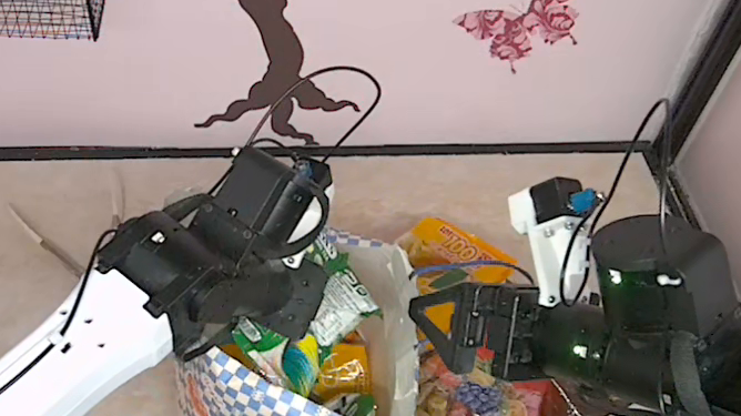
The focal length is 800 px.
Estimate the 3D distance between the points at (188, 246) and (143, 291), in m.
0.044
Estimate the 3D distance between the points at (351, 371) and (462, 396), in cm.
12.6
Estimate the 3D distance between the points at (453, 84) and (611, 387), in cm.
67.4
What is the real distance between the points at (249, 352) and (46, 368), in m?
0.299
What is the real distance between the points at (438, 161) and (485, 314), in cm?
67.9
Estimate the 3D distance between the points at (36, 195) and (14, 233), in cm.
9.0
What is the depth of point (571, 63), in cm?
118.1
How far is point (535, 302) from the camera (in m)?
0.571
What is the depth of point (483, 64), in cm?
117.6
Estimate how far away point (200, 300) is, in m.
0.519
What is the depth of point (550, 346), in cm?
56.1
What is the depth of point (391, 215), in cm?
116.0
